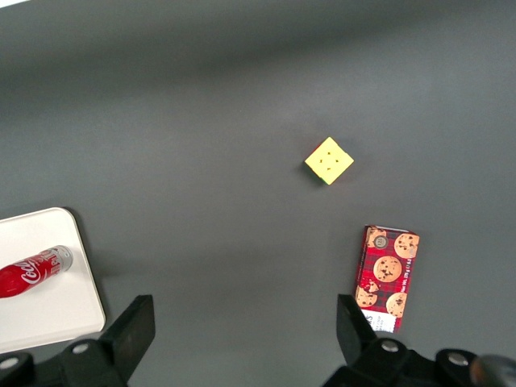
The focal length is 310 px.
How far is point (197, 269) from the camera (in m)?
0.601
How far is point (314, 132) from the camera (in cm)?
55.8
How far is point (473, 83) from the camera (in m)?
0.532
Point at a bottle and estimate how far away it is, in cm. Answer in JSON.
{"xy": [29, 272], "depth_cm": 50.7}
